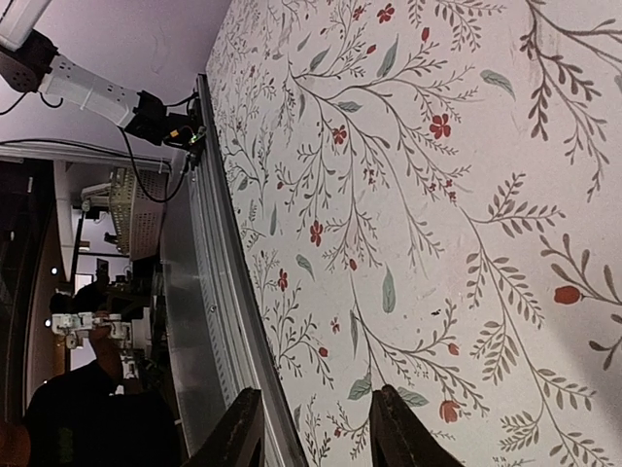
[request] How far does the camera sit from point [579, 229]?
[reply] 9.7 centimetres
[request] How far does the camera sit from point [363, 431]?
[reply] 18.4 centimetres
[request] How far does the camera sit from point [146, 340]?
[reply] 103.7 centimetres
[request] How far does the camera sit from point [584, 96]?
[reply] 9.3 centimetres
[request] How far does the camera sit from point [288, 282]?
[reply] 27.7 centimetres
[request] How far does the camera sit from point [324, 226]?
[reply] 23.8 centimetres
